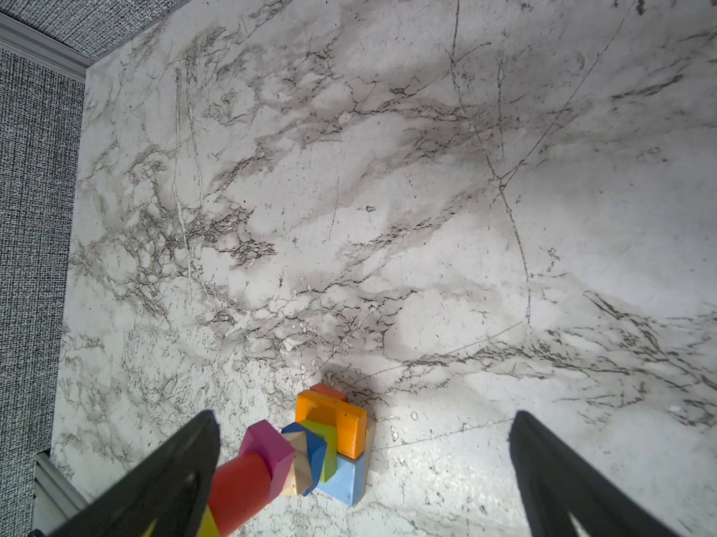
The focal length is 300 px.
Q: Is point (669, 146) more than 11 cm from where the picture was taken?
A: Yep
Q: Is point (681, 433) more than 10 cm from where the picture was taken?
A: Yep
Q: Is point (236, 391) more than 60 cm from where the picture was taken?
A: Nope
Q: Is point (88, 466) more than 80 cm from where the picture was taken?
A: Nope
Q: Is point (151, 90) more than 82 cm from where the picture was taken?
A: Nope
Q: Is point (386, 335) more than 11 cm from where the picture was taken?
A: Yep
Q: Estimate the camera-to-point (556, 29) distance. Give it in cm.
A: 18.4 cm
